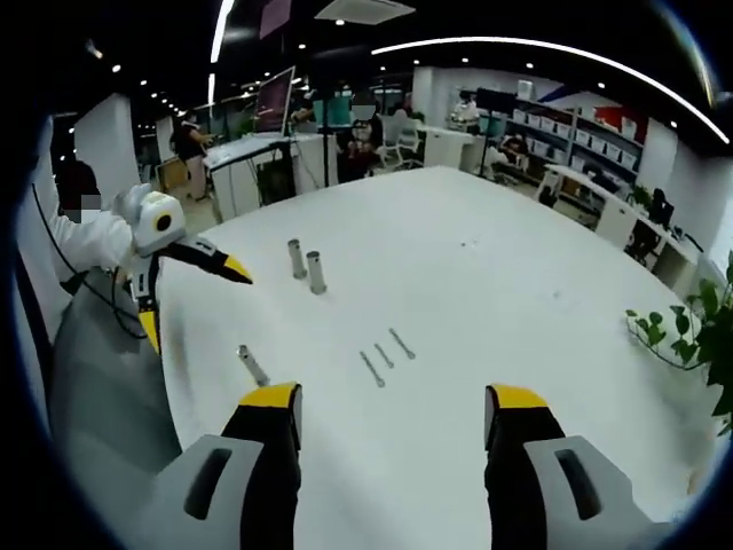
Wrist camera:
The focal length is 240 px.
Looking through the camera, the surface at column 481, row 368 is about 270 mm away.
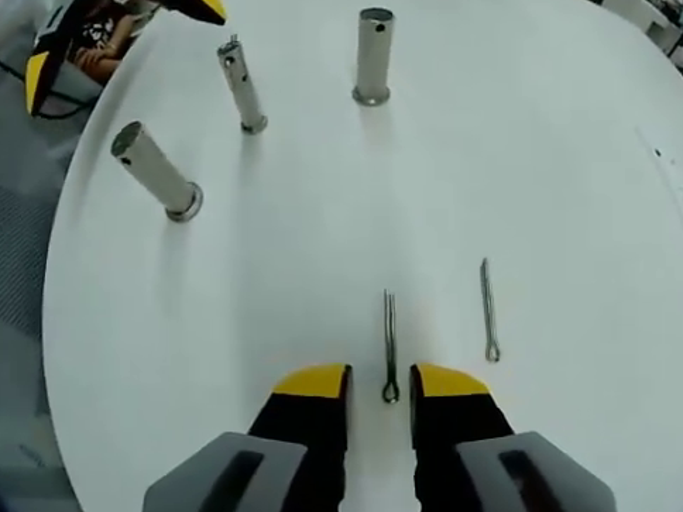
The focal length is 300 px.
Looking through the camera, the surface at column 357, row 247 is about 149 mm away.
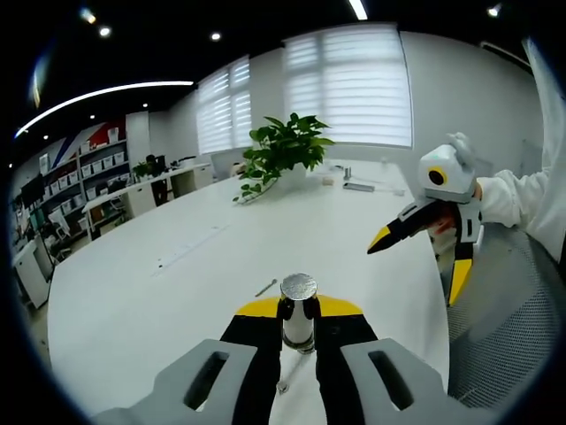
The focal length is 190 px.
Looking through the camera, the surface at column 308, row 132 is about 786 mm away.
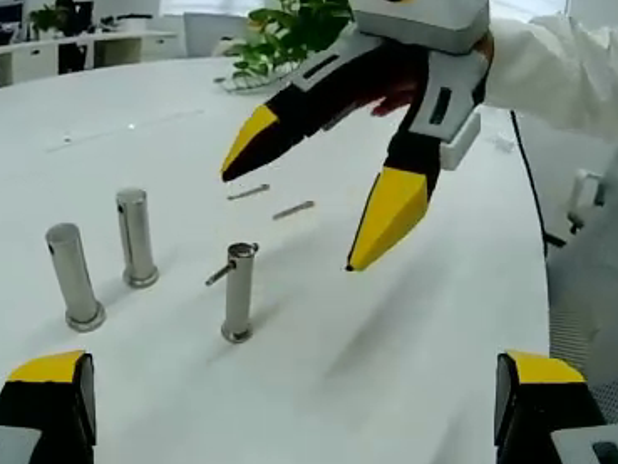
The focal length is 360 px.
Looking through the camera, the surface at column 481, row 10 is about 150 mm away.
